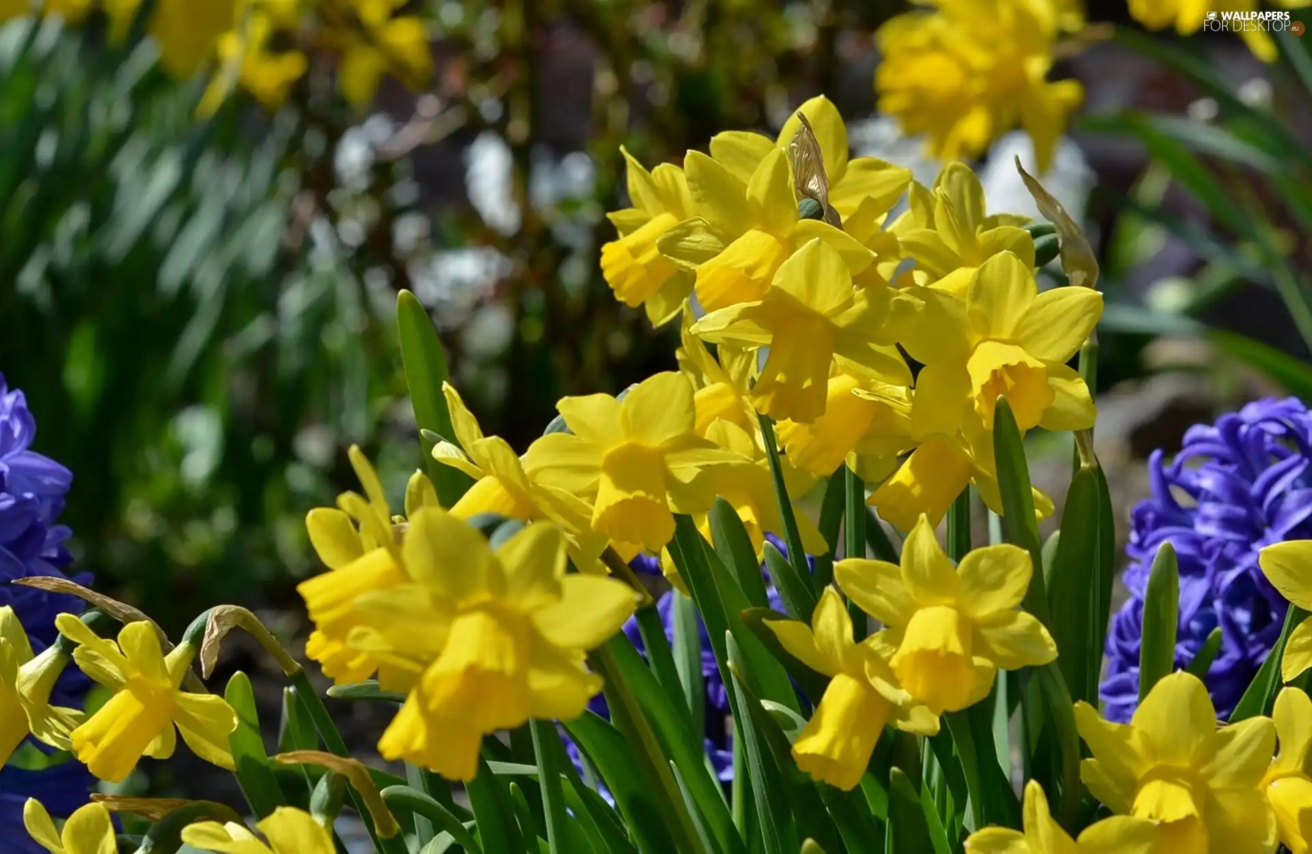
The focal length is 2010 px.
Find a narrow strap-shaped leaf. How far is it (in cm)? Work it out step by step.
Position in the image: (428, 393)
Edges: (404, 290), (452, 505)
Apparent span = √((452 − 404)² + (505 − 290)²) = 220 px
Actual span ≈ 6.4 cm
Depth = focal length × actual span ÷ apparent span = 2010 × 6.4 ÷ 220 = 58.5 cm
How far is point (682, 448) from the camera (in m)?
0.488
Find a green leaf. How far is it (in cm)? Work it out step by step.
Position in the image: (1077, 581)
Edges: (1075, 697), (1082, 469)
Apparent span = √((1082 − 1075)² + (697 − 469)²) = 228 px
Actual span ≈ 6.1 cm
Depth = focal length × actual span ÷ apparent span = 2010 × 6.1 ÷ 228 = 53.8 cm
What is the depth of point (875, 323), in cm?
48.9
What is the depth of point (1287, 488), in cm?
63.9
